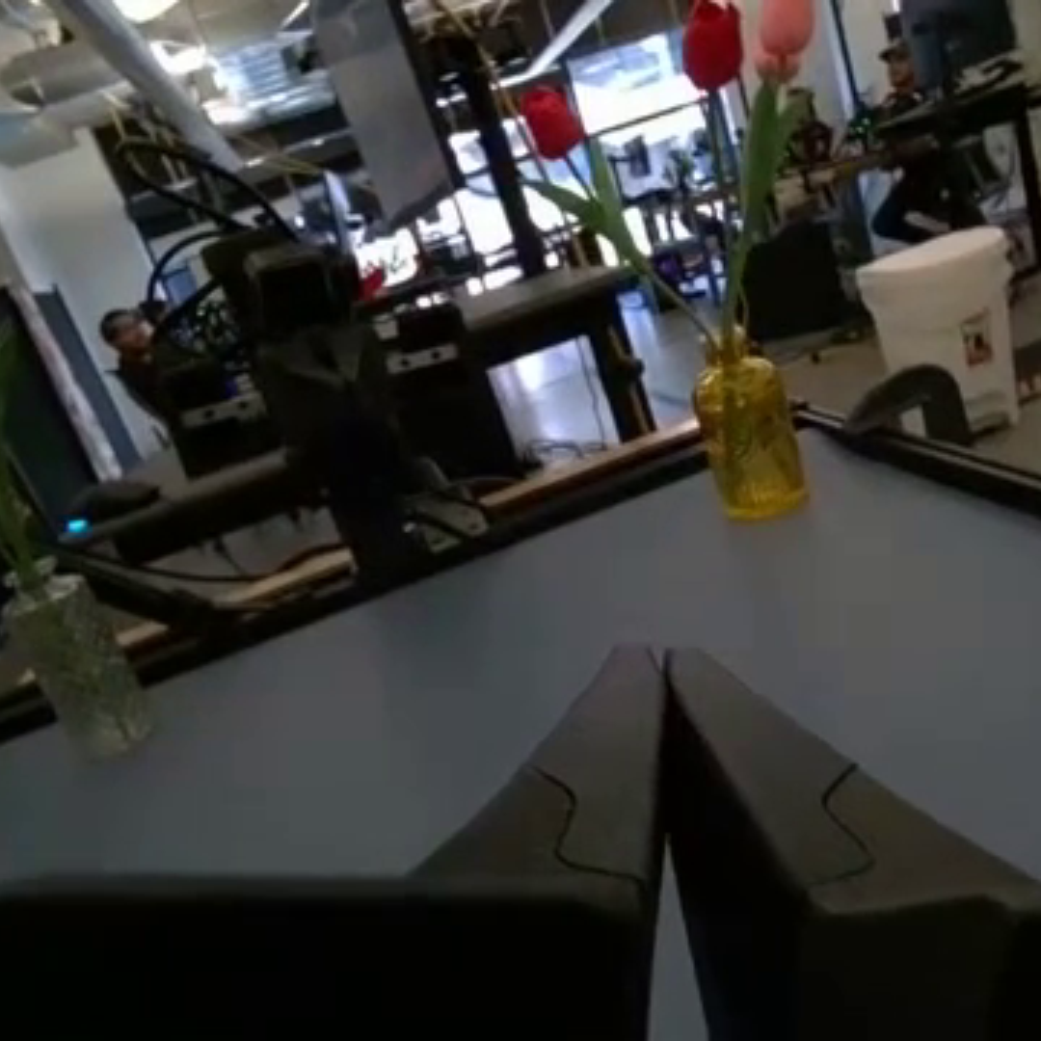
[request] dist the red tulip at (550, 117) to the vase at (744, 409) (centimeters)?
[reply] 22.9 centimeters
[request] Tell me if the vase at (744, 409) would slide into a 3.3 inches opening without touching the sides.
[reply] yes
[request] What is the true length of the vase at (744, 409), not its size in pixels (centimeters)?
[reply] 12.6 centimeters
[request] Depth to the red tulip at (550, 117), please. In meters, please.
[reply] 0.605 meters
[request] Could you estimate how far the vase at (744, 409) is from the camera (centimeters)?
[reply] 63.9 centimeters
